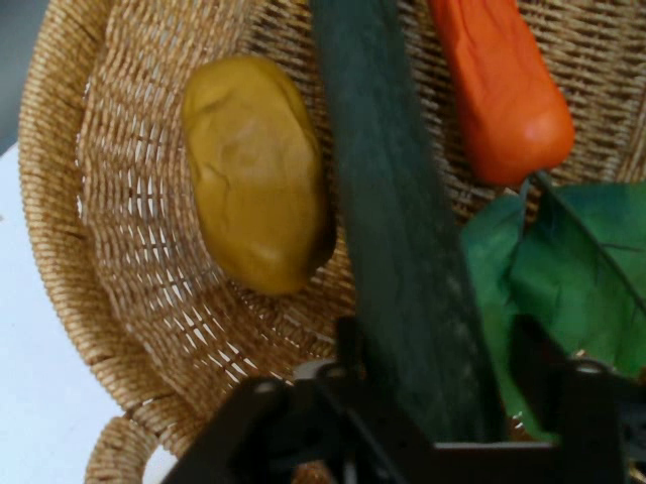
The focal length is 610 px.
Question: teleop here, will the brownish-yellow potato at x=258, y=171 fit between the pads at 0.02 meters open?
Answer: no

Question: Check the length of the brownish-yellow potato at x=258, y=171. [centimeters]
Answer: 9.3 centimeters

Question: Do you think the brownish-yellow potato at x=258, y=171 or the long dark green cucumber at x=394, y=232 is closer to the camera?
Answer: the long dark green cucumber

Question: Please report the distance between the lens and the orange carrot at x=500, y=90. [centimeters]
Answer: 22.9 centimeters

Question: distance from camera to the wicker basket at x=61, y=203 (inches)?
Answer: 9.3 inches

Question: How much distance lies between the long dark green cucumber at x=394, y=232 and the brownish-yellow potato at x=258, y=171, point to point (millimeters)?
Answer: 74 millimeters

